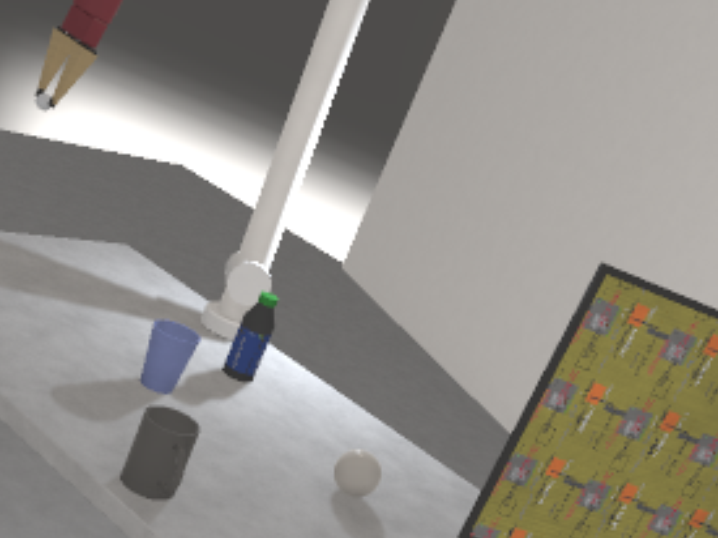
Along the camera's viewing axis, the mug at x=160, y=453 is 1.2m out.
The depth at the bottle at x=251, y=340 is 1.7m.
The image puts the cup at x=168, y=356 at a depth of 1.5m.
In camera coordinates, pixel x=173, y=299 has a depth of 1.9m.
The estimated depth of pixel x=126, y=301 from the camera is 1.8m.
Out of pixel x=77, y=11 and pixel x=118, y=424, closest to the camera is pixel x=118, y=424.
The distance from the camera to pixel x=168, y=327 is 1.5m.
